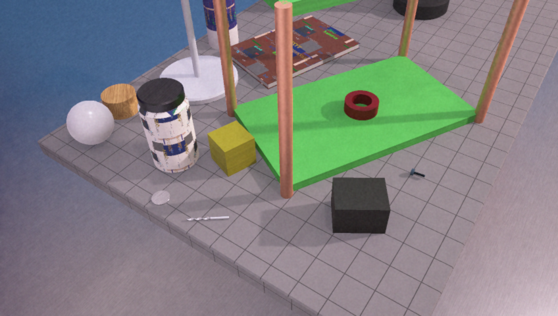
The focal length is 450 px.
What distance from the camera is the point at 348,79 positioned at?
2.557 feet

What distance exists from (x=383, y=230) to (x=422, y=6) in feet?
1.894

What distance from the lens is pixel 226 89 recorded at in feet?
2.295

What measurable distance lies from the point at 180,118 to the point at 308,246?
0.232 m

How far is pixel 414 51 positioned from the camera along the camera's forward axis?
0.866 metres

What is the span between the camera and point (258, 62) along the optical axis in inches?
32.78

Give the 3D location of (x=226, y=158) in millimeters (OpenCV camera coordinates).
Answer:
(-72, 1, 614)

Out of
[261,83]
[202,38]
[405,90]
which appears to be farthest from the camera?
[202,38]

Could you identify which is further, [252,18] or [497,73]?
[252,18]

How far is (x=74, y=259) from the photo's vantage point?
1.491 m

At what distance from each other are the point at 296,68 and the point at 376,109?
0.190m

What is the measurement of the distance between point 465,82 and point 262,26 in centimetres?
42.3

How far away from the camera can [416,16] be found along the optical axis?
0.949 metres

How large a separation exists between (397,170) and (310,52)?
0.324 metres

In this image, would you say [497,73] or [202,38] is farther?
[202,38]

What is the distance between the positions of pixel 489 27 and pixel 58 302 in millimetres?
1395

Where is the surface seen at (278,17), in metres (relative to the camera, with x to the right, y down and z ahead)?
(0.000, -0.133, 0.426)

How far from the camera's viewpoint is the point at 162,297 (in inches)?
54.42

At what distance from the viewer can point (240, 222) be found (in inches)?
22.81

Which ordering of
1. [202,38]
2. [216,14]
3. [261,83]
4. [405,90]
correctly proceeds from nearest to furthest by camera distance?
[216,14] < [405,90] < [261,83] < [202,38]

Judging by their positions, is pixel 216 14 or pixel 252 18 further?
pixel 252 18

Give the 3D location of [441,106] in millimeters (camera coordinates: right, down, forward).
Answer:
(261, -83, 719)

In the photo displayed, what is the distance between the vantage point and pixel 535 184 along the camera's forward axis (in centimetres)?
168.1
